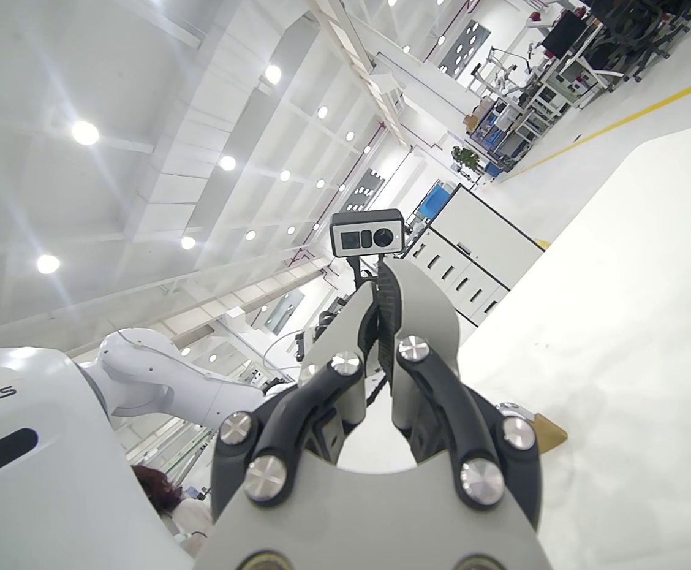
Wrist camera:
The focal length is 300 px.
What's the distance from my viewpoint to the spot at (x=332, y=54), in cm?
The camera is 495.4 centimetres from the spot at (x=332, y=54).
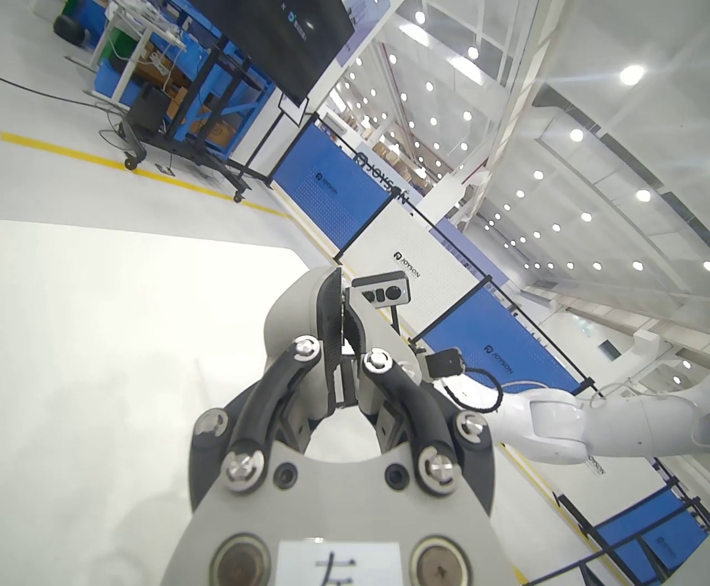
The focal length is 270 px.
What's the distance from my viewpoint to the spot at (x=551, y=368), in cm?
The camera is 269.7 centimetres from the spot at (x=551, y=368).
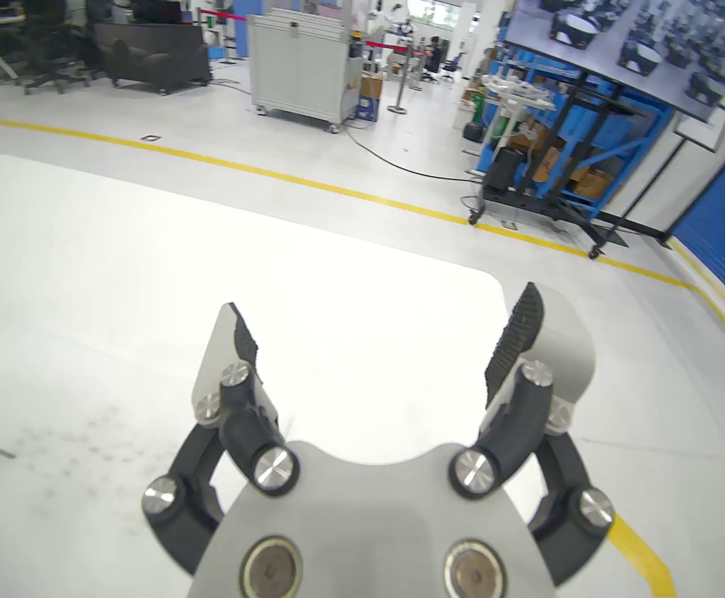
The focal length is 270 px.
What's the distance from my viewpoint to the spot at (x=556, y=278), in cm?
The camera is 165.7 centimetres from the spot at (x=556, y=278).
